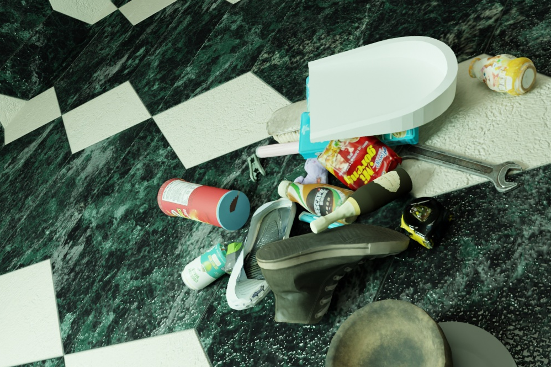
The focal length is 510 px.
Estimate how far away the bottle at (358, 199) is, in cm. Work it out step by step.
Opposite edges: (311, 229), (409, 176)
True size ≈ 18.0 cm
Size in the image = √((409 − 311)² + (229 − 176)²) = 111 px
Distance from the camera = focal length × true size ÷ size in the image = 510 × 18.0 ÷ 111 = 82.7 cm
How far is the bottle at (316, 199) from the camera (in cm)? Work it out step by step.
Opposite edges: (278, 186), (356, 218)
True size ≈ 15.2 cm
Size in the image = √((356 − 278)² + (218 − 186)²) = 84 px
Distance from the camera = focal length × true size ÷ size in the image = 510 × 15.2 ÷ 84 = 92.3 cm
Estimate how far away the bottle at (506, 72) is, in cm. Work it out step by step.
Opposite edges: (468, 67), (535, 79)
True size ≈ 11.5 cm
Size in the image = √((535 − 468)² + (79 − 67)²) = 68 px
Distance from the camera = focal length × true size ÷ size in the image = 510 × 11.5 ÷ 68 = 86.2 cm
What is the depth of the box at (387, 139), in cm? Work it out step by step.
Opposite edges: (305, 90), (418, 142)
True size ≈ 23.4 cm
Size in the image = √((418 − 305)² + (142 − 90)²) = 124 px
Distance from the camera = focal length × true size ÷ size in the image = 510 × 23.4 ÷ 124 = 96.2 cm
